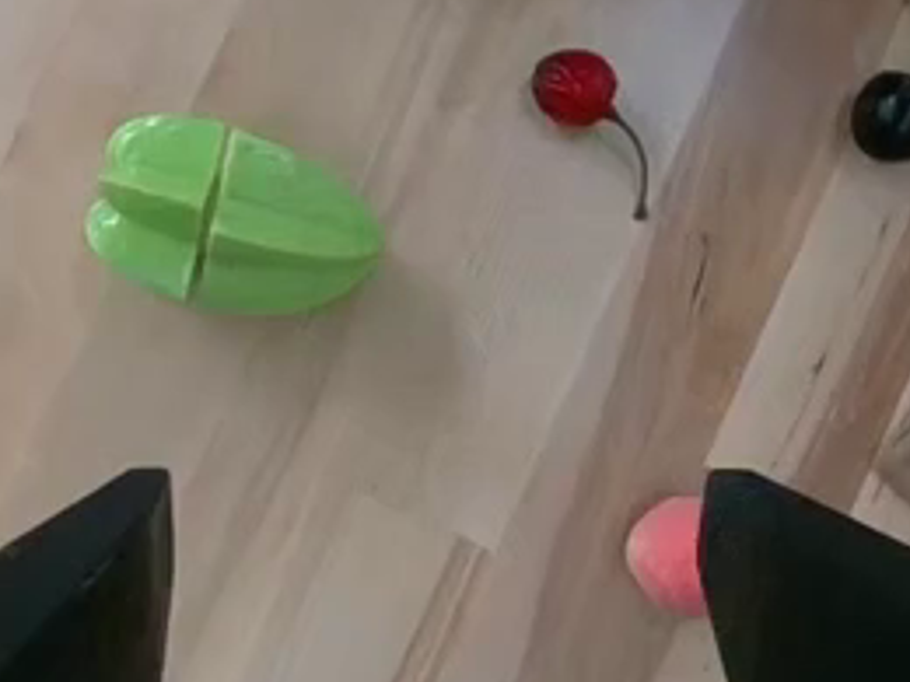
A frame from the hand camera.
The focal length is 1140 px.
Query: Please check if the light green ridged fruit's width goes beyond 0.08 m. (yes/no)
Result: No
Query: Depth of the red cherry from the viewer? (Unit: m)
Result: 0.316 m
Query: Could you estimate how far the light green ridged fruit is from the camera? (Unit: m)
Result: 0.290 m
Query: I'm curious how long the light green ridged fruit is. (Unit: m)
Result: 0.077 m
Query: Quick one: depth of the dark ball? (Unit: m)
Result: 0.311 m
